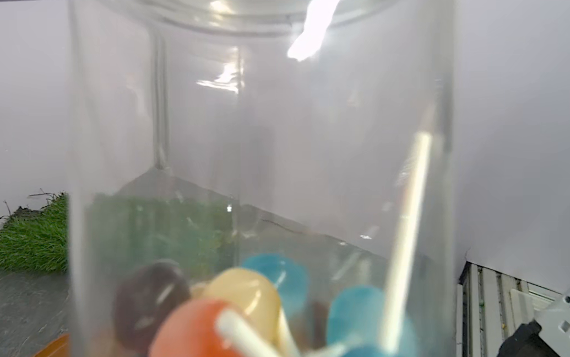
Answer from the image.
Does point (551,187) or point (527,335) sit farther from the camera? point (551,187)
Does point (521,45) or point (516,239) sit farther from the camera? point (516,239)
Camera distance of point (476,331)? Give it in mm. 598 mm
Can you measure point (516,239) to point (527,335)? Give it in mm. 370 mm
